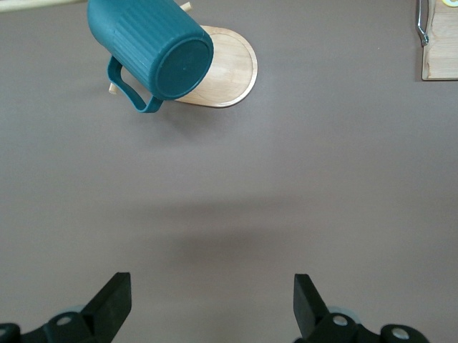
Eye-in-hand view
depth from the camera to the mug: 22.9 centimetres
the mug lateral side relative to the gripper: left
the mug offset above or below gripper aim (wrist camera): 16.9 centimetres up
